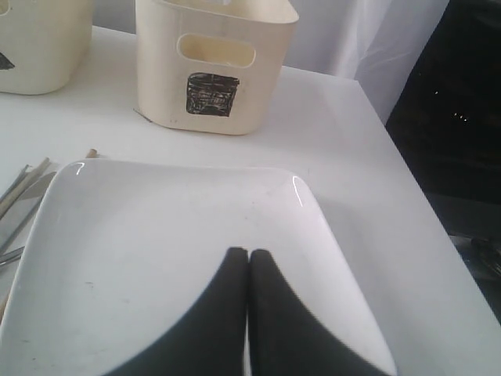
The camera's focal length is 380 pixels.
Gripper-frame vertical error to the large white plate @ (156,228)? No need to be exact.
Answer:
Down: 9 centimeters
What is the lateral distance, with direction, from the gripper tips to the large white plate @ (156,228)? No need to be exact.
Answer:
Left: 8 centimeters
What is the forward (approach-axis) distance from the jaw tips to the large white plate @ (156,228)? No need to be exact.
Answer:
About 20 centimeters
